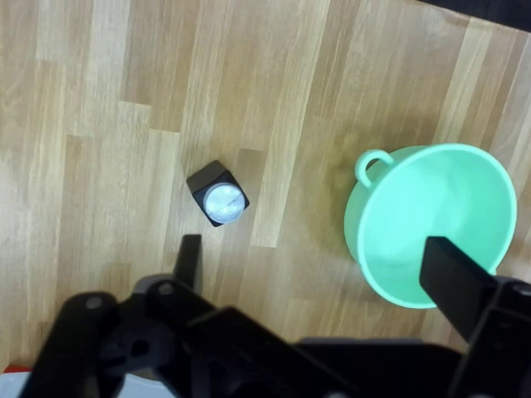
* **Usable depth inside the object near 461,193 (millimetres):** 58 millimeters
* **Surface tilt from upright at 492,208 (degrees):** 16°
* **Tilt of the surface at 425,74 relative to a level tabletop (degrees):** 0°
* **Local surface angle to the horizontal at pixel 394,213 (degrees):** 5°
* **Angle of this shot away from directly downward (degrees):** 21°
